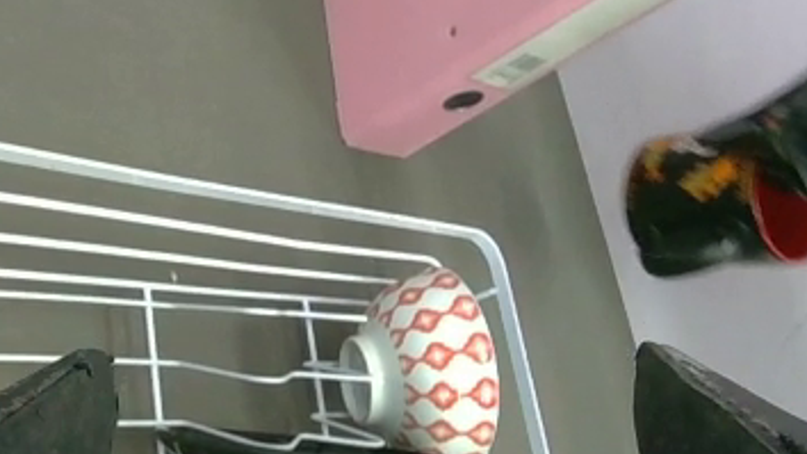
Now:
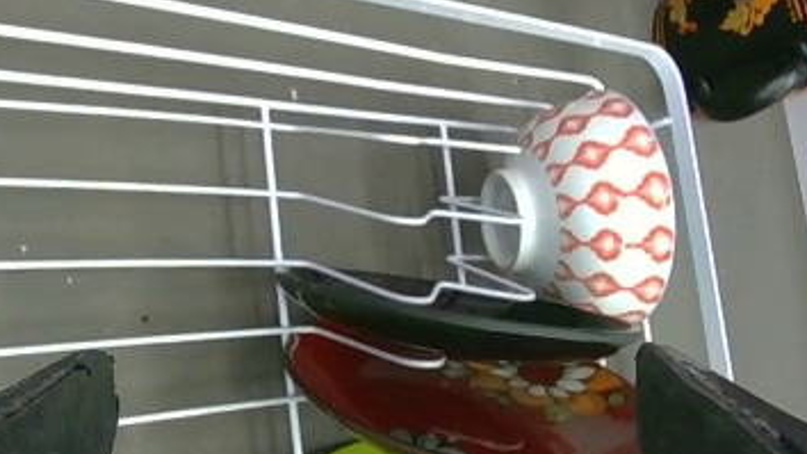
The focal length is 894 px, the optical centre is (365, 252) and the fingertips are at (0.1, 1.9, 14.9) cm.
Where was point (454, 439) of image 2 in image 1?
out of view
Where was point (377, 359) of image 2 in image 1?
out of view
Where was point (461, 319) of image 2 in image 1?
out of view
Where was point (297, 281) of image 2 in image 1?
[175, 434]
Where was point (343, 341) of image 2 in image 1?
out of view
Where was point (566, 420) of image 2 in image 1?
out of view
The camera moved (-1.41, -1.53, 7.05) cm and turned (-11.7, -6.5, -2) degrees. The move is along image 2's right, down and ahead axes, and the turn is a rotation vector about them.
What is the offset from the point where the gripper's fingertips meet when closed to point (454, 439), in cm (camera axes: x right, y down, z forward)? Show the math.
Same point in image 1: out of view, so can't triangulate
Depth ≈ 32.2 cm
Right of the camera = (x - centre x) * depth / focal length = (454 - 365) * 32.2 / 894 = 3.2 cm
Down from the camera = (y - centre y) * depth / focal length = (439 - 252) * 32.2 / 894 = 6.7 cm
From the fingertips = (right, down, depth) - fingertips = (3.2, 6.7, 32.2) - (0.1, 1.9, 14.9) = (3.1, 4.8, 17.3) cm
Between the fingers? no
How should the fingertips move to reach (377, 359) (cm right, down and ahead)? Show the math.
Same point in image 1: out of view, so can't triangulate
Depth ≈ 35.9 cm
Right of the camera = (x - centre x) * depth / focal length = (377 - 365) * 35.9 / 894 = 0.5 cm
Down from the camera = (y - centre y) * depth / focal length = (359 - 252) * 35.9 / 894 = 4.3 cm
From the fingertips = (right, down, depth) - fingertips = (0.5, 4.3, 35.9) - (0.1, 1.9, 14.9) = (0.4, 2.4, 21.0) cm
Between the fingers? no
